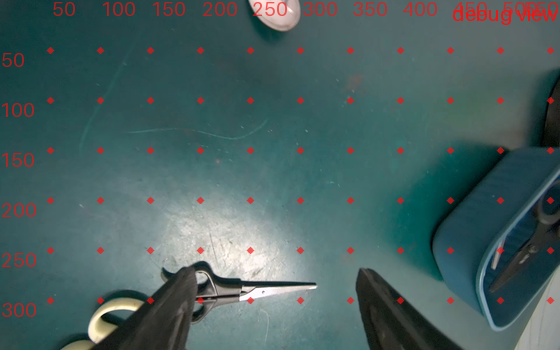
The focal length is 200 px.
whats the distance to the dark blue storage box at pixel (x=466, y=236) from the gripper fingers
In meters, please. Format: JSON {"value_m": 0.281}
